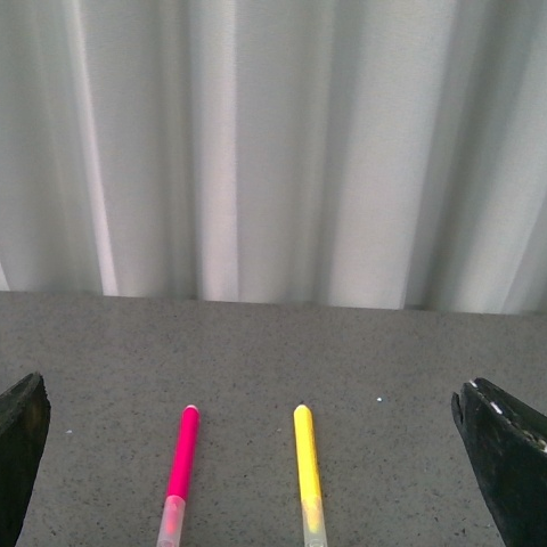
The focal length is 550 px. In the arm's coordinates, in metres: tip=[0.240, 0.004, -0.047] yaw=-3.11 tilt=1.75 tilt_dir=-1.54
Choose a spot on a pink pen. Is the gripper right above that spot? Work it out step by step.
Pink pen: pixel (180, 474)
Going straight down, the gripper lands: below the picture
Offset right in the picture: about -0.023 m
Offset up in the picture: about 0.243 m
Picture right, in the arm's axes = (cos(yaw), sin(yaw)) = (cos(-3.11), sin(-3.11)) = (-1.000, -0.032)
Picture up, in the arm's axes = (-sin(yaw), cos(yaw)) = (0.032, -1.000)
Move = offset right * picture right + offset up * picture up = -0.023 * (-1.000, -0.032) + 0.243 * (0.032, -1.000) = (0.031, -0.242) m
New position = tip + move = (0.240, 0.004) + (0.031, -0.242) = (0.271, -0.238) m
Distance to move = sqrt(0.031^2 + (-0.242)^2) = 0.244 m
Lined up (within 0.02 m)? 0.244 >= 0.02, so no
